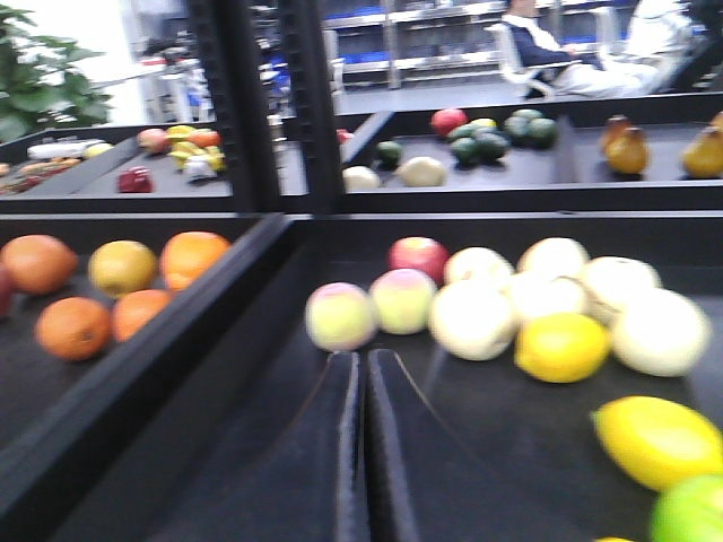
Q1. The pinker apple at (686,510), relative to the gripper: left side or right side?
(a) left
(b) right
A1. (b) right

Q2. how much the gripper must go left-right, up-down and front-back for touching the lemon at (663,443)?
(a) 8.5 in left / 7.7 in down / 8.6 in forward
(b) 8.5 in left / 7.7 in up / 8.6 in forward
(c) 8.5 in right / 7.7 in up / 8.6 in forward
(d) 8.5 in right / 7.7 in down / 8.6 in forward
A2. (d) 8.5 in right / 7.7 in down / 8.6 in forward

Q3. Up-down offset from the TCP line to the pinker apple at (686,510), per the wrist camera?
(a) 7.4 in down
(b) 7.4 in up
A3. (a) 7.4 in down

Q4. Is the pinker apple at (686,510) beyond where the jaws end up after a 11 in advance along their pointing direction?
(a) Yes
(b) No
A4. (b) No

